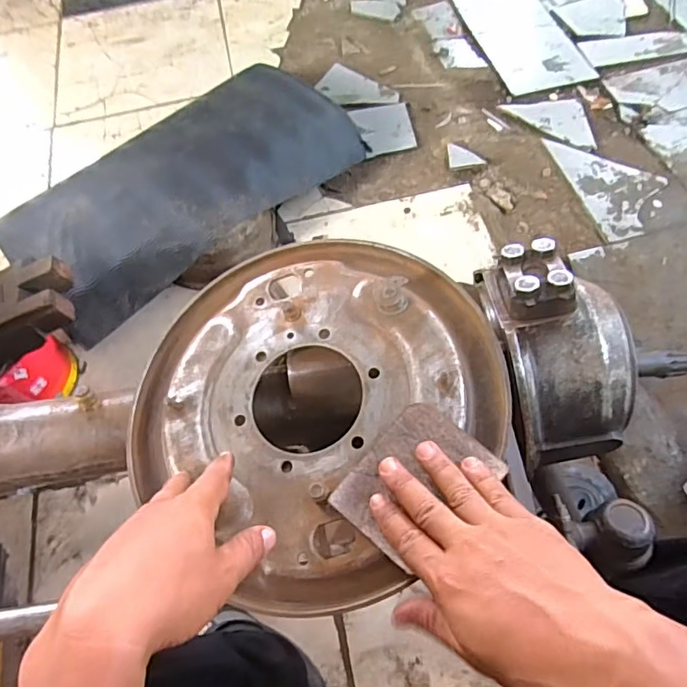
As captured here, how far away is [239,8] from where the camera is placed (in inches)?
47.33

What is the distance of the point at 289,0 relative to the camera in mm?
1196

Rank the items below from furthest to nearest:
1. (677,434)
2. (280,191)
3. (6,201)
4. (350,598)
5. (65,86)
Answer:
(65,86), (6,201), (280,191), (677,434), (350,598)

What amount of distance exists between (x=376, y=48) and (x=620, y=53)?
1.629 ft

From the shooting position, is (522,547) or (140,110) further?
(140,110)

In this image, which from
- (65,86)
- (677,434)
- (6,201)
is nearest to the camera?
(677,434)

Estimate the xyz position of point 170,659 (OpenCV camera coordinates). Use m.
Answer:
(-0.149, 0.273, 0.457)

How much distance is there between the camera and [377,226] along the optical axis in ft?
3.10

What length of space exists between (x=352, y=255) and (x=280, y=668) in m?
0.42

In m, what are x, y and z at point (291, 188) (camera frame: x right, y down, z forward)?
(-0.088, -0.259, 0.885)

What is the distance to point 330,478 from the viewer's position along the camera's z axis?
390mm

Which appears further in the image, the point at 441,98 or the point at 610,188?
the point at 441,98

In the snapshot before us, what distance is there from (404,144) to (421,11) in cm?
40.0

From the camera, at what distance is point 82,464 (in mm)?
465

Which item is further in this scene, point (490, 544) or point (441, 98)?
point (441, 98)

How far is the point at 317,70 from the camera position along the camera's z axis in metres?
1.11

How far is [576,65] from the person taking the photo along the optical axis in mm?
1059

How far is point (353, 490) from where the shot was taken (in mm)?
377

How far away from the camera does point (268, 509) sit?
0.39m

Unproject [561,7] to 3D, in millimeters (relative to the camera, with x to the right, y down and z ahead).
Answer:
(473, -727, 1144)

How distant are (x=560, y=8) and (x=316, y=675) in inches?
52.23

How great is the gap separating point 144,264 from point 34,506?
38.5 cm

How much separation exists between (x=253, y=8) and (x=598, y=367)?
1.18 metres
